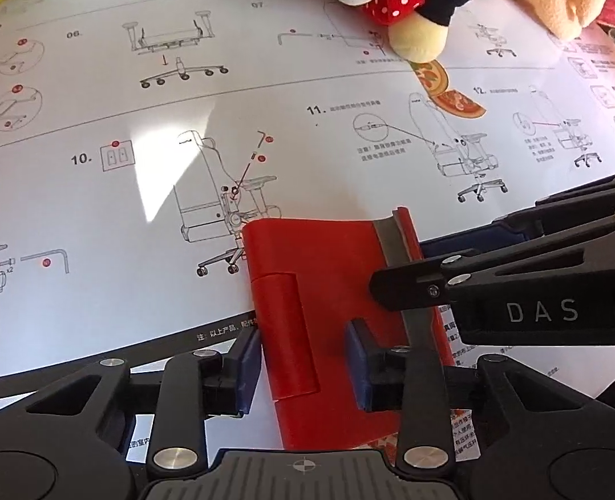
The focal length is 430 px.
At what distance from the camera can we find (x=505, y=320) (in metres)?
0.103

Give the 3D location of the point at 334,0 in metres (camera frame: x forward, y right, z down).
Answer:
(0.295, 0.022, -0.196)

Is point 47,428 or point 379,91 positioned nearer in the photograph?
point 47,428

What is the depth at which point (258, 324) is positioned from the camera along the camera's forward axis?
0.528 feet

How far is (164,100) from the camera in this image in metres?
0.220

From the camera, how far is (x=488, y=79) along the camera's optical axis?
0.293 m

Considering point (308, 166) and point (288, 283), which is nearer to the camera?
point (288, 283)

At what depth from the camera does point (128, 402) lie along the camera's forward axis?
0.086 m

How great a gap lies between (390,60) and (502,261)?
0.680 feet

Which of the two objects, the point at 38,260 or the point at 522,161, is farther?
the point at 522,161

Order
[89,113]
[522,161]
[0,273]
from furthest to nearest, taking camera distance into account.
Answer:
1. [522,161]
2. [89,113]
3. [0,273]

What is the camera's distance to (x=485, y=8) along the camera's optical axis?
0.350 m

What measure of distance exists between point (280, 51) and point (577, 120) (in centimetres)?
25.7

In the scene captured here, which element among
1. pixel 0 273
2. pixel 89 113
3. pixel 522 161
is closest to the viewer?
pixel 0 273

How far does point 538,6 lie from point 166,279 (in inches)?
17.30

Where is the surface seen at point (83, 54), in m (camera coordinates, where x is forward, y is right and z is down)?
(0.223, -0.142, -0.123)

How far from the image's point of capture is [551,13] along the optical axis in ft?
1.113

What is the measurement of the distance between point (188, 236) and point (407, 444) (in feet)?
0.491

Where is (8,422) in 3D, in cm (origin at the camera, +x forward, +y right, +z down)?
(6.0, -5.5, 3.3)

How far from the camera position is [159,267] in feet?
0.598

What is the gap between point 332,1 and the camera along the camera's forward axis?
29.3 cm

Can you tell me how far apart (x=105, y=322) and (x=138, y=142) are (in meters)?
0.095

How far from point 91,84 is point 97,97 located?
0.51 inches
